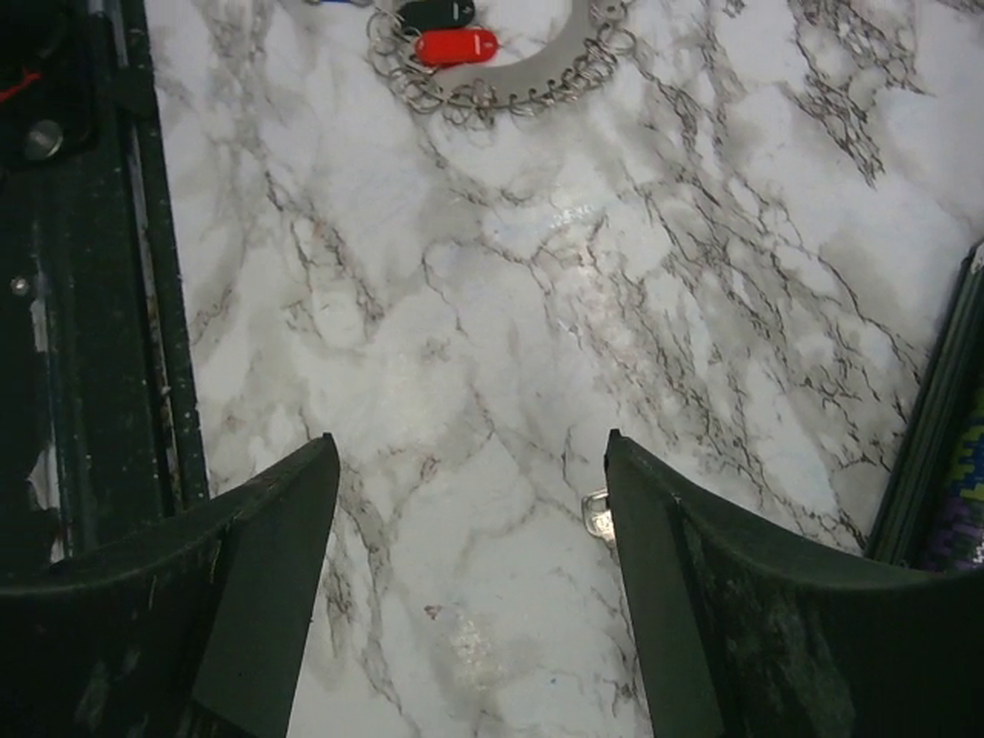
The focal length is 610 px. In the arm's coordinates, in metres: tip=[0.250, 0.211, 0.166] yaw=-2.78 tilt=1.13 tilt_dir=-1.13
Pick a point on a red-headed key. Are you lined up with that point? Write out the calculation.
Red-headed key: at (463, 45)
Going straight down, the gripper lands at: (536, 489)
Gap right in the picture ~ -0.035 m
Gap up in the picture ~ 0.255 m
Picture right, in the arm's axes = (cos(yaw), sin(yaw)) = (cos(-2.78), sin(-2.78)) = (-0.935, -0.354)
Picture up, in the arm's axes = (-sin(yaw), cos(yaw)) = (0.354, -0.935)
Move = gap right * picture right + gap up * picture up = -0.035 * (-0.935, -0.354) + 0.255 * (0.354, -0.935) = (0.123, -0.226) m
Target = tip + move = (0.250, 0.211) + (0.123, -0.226) = (0.373, -0.015) m
Distance to move = sqrt(0.123**2 + (-0.226)**2) = 0.257 m
Lined up (within 0.02 m)? 0.257 >= 0.02, so no
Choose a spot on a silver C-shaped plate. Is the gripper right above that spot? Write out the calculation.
Silver C-shaped plate: at (528, 77)
Going straight down, the gripper lands at: (536, 489)
Gap right in the picture ~ 0.002 m
Gap up in the picture ~ 0.230 m
Picture right, in the arm's axes = (cos(yaw), sin(yaw)) = (cos(-2.78), sin(-2.78)) = (-0.935, -0.354)
Picture up, in the arm's axes = (-sin(yaw), cos(yaw)) = (0.354, -0.935)
Move = gap right * picture right + gap up * picture up = 0.002 * (-0.935, -0.354) + 0.230 * (0.354, -0.935) = (0.080, -0.216) m
Target = tip + move = (0.250, 0.211) + (0.080, -0.216) = (0.330, -0.005) m
Distance to move = sqrt(0.080**2 + (-0.216)**2) = 0.230 m
Lined up (within 0.02 m)? 0.230 >= 0.02, so no
